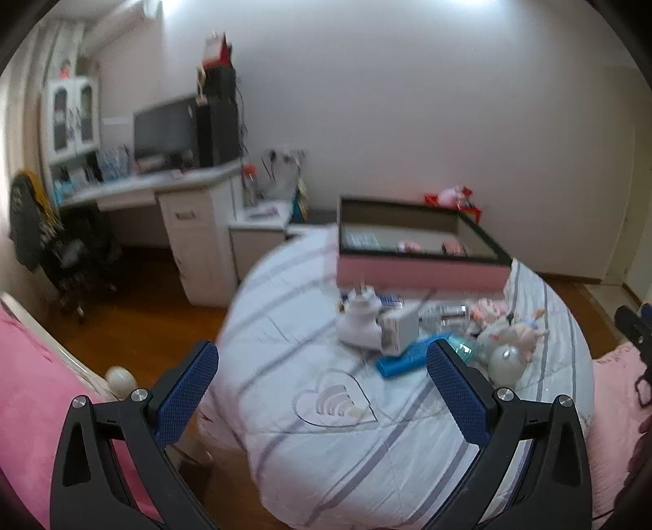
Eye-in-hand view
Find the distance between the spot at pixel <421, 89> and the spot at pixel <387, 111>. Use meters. 0.263 meters.
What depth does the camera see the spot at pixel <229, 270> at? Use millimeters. 1258 millimeters.
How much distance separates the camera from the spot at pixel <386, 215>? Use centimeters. 50.7 centimeters.
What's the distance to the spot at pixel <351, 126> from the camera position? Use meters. 1.248 meters.
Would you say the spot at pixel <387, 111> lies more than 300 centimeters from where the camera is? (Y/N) N.
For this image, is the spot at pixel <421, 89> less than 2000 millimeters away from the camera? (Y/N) Y.
